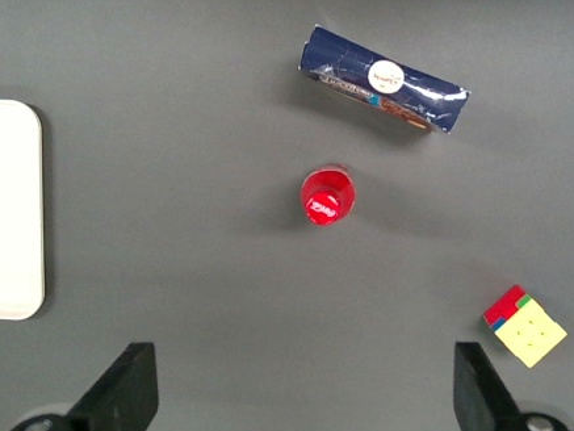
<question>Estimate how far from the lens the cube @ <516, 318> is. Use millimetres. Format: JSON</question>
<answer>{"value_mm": 540}</answer>
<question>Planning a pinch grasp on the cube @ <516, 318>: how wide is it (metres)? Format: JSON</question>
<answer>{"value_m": 0.074}</answer>
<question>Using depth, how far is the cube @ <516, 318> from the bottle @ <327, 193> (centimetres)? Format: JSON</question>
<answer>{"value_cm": 27.4}</answer>
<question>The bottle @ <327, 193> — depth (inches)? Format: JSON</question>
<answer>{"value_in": 16.3}</answer>
